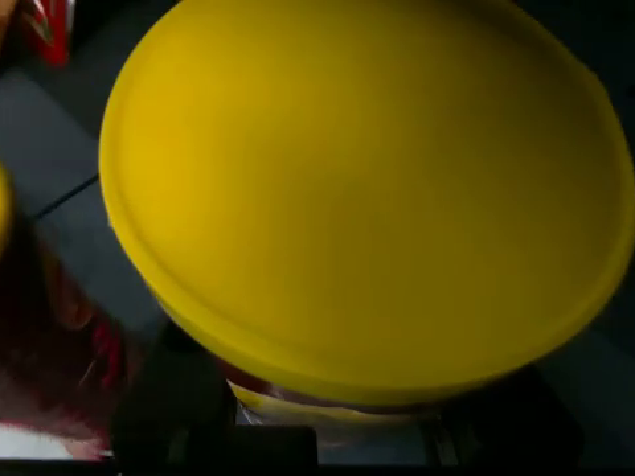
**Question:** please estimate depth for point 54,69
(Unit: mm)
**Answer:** 430

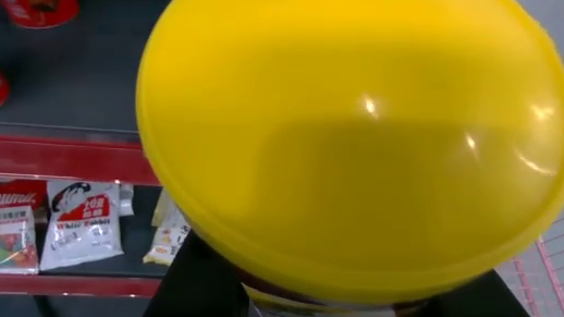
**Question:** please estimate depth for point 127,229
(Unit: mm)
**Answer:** 694

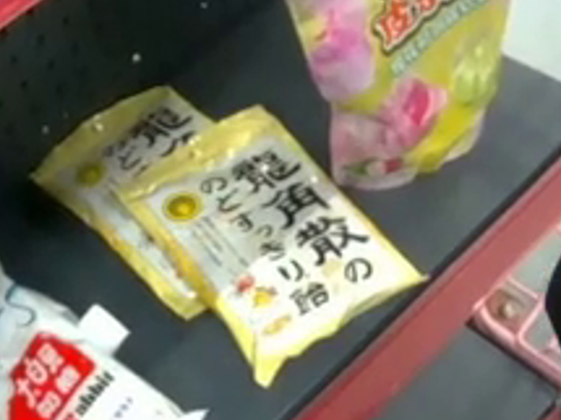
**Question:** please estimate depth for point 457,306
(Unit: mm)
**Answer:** 622

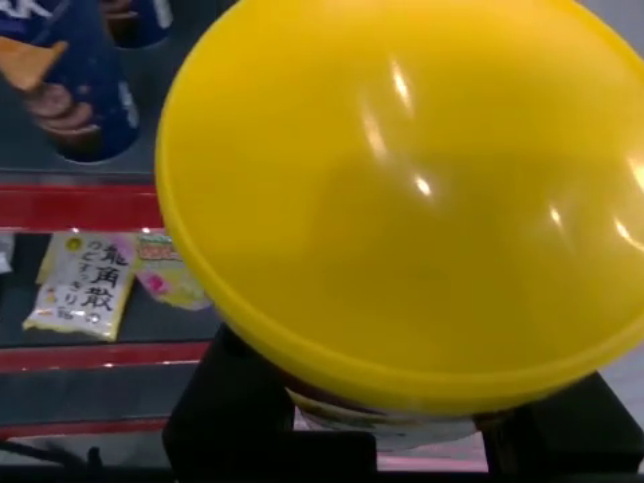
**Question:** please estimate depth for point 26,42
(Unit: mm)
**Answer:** 240

